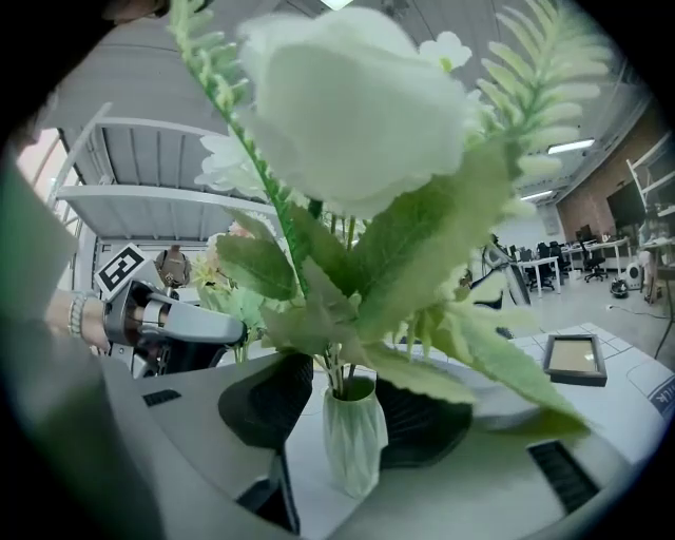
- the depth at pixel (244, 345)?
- Approximately 134 millimetres.
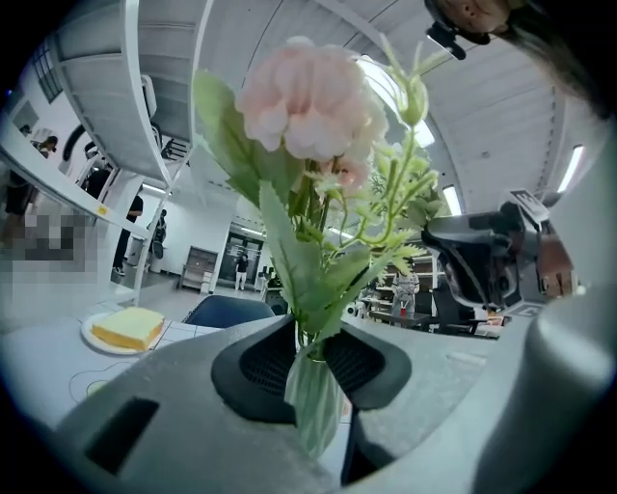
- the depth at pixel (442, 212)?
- Approximately 161 millimetres.
